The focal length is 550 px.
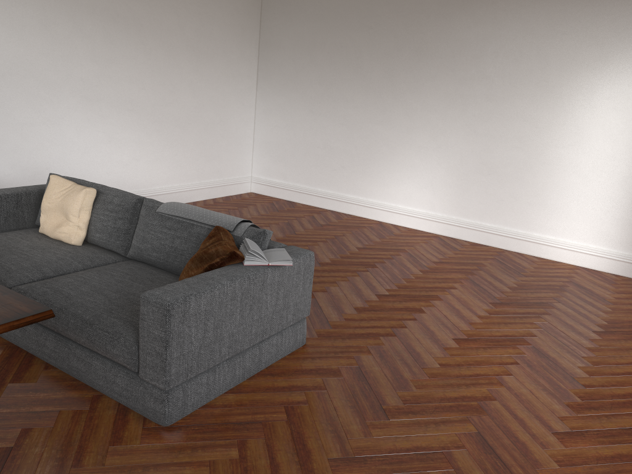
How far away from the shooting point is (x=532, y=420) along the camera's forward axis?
300 cm

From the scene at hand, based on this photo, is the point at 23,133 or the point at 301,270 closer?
the point at 301,270

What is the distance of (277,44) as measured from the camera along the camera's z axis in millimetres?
7691

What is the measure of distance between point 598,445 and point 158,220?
293cm

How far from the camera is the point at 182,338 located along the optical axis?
8.51 feet

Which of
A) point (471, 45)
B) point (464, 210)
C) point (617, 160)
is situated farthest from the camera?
point (464, 210)

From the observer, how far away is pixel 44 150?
18.1 feet

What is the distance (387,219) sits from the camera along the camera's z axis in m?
7.26

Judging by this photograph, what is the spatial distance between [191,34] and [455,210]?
392cm

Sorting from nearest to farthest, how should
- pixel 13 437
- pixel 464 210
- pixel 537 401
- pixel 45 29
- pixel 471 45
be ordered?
1. pixel 13 437
2. pixel 537 401
3. pixel 45 29
4. pixel 471 45
5. pixel 464 210

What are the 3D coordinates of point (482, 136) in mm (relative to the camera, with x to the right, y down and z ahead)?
(1956, -1315, 6412)

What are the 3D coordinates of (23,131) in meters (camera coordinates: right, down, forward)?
(-2.83, -1.13, 5.30)

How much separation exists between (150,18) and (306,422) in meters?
5.23

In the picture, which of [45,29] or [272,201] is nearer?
[45,29]

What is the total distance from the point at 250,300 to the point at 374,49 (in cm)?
496

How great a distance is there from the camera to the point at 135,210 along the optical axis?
12.7ft

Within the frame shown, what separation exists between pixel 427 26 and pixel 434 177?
70.3 inches

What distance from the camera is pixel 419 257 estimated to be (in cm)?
587

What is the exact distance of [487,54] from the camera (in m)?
6.21

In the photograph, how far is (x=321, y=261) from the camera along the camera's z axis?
5.38m

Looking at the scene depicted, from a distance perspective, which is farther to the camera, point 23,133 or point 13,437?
point 23,133

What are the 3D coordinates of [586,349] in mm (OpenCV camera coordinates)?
(1956, 729, 3964)

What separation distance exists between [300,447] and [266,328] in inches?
31.4
